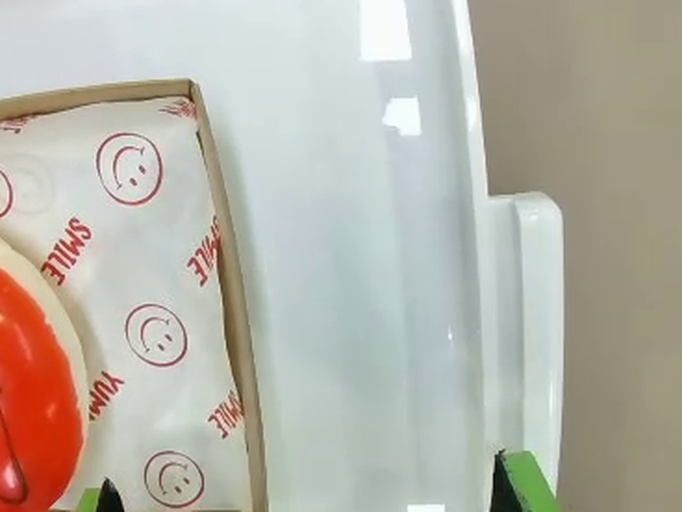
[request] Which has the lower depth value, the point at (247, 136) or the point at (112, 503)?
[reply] The point at (112, 503).
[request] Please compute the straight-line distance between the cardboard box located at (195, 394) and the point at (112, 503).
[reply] 1.9 inches.
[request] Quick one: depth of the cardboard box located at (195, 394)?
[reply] 6.8 inches.
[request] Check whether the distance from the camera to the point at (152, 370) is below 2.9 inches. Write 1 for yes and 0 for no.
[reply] 0
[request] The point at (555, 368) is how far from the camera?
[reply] 5.9 inches.
